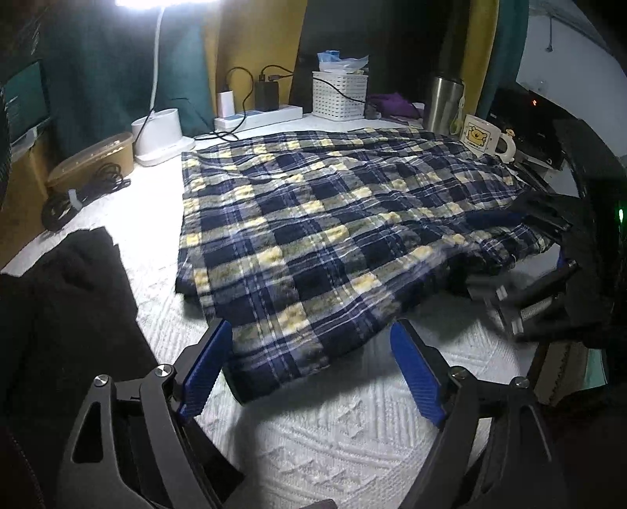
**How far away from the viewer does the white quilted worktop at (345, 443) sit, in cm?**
9.3

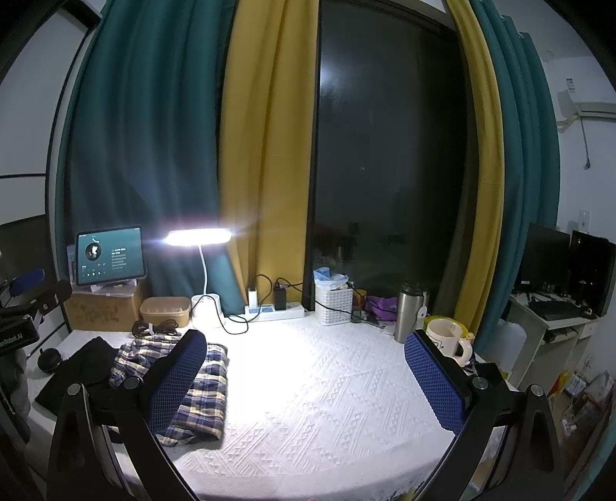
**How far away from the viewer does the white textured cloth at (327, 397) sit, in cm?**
41.7

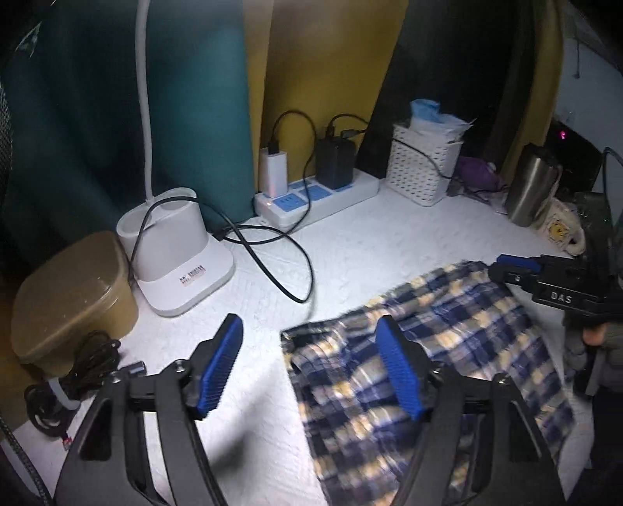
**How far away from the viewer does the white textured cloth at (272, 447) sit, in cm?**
12.5

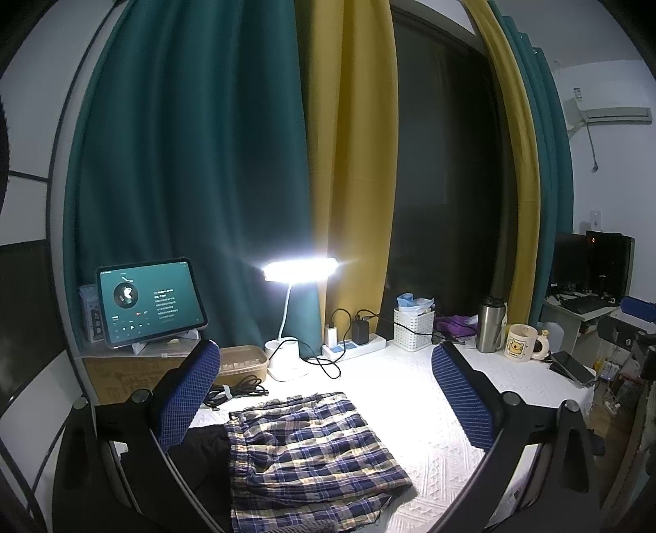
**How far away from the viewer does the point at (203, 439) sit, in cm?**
31.6

